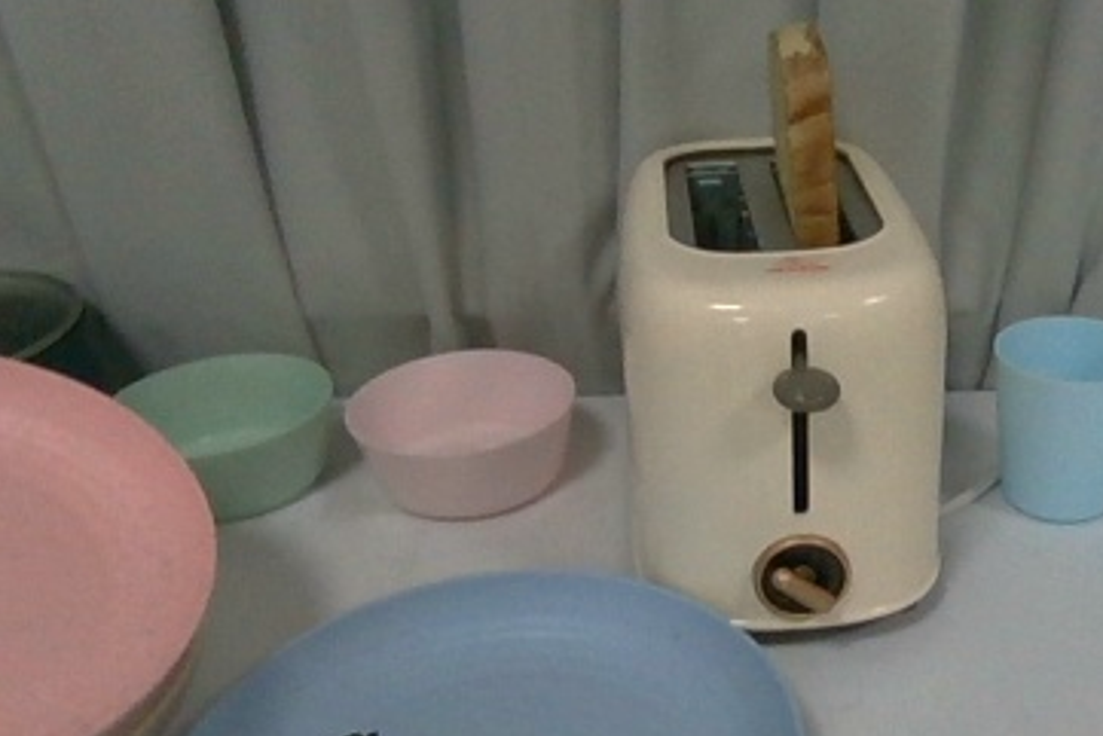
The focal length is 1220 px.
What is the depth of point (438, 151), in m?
0.632
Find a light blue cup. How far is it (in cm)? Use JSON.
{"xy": [1073, 413], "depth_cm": 56.6}
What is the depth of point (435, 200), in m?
0.641
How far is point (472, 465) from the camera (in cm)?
59.6
